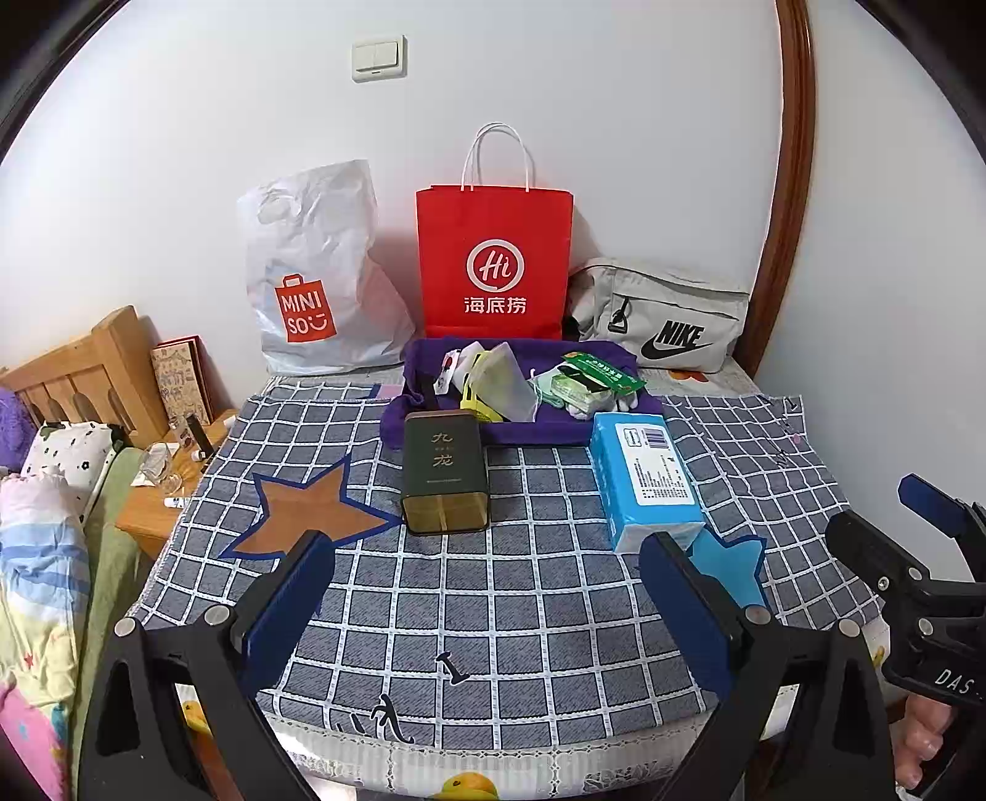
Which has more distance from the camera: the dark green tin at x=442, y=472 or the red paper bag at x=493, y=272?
the red paper bag
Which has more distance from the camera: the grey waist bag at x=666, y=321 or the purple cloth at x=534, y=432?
the grey waist bag
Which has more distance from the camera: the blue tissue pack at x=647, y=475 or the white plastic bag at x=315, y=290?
the white plastic bag
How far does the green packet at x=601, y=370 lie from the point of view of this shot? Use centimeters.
51.8 cm
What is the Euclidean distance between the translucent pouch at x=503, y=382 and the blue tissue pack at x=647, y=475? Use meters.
0.216 m
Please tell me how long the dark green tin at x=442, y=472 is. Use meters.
0.130 m
